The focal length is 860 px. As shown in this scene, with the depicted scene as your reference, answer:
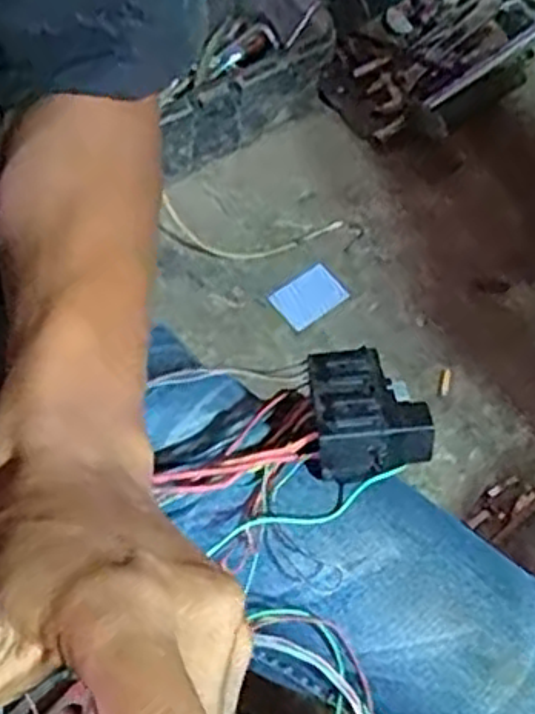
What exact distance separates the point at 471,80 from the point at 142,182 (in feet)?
3.33

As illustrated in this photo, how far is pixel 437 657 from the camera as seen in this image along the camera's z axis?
1.319ft

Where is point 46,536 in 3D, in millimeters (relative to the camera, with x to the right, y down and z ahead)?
(-55, 45, 218)

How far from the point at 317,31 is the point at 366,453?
0.88m

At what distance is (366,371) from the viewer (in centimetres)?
47.0

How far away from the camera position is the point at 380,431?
1.429 feet

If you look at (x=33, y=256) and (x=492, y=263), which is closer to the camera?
(x=33, y=256)

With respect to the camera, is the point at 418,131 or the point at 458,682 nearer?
the point at 458,682

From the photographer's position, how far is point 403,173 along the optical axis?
123.9cm

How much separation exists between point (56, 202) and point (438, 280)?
815 mm

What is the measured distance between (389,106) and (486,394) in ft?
1.51

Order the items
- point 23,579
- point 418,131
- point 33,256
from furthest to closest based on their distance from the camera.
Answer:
1. point 418,131
2. point 33,256
3. point 23,579

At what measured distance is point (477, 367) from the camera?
1065 mm

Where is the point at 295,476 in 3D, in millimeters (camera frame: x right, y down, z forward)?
(16, 65, 464)

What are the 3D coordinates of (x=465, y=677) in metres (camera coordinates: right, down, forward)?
(0.095, 0.154, 0.395)

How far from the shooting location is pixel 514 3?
4.511 feet

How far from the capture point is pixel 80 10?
0.37 m

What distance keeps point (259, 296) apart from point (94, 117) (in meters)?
0.73

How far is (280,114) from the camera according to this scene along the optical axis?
125.0 cm

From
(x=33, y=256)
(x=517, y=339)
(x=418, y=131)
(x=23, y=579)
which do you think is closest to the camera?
(x=23, y=579)

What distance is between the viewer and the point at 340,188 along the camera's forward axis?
3.918 ft

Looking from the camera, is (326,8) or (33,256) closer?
(33,256)

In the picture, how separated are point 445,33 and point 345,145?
0.26 m
